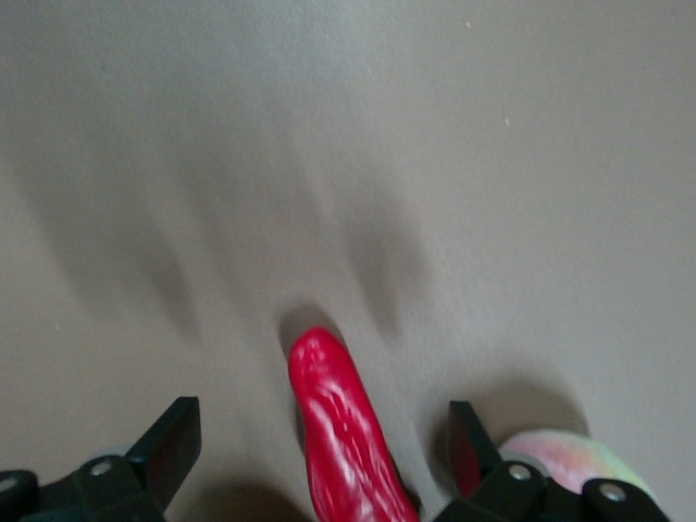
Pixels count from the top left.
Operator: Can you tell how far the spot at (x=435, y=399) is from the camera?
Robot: approximately 204 mm
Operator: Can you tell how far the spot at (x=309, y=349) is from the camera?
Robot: approximately 180 mm
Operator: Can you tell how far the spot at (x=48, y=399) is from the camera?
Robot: approximately 200 mm
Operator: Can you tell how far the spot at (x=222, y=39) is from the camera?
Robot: approximately 173 mm
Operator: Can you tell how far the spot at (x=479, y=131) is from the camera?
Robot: approximately 181 mm
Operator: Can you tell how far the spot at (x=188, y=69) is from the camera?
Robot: approximately 174 mm
